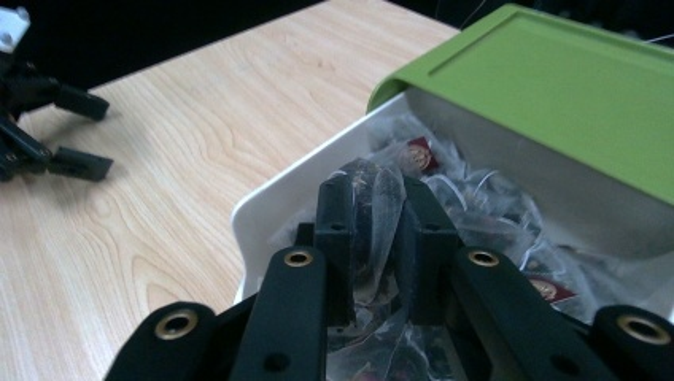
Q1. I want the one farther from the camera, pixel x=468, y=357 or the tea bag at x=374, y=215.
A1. the tea bag at x=374, y=215

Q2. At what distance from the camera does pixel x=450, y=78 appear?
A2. The camera is 17.1cm from pixel x=450, y=78.

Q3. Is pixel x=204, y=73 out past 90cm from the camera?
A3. No

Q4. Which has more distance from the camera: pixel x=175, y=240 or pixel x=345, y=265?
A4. Pixel x=175, y=240 sits farther back.

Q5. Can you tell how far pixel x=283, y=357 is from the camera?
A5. Looks like 4.9cm.

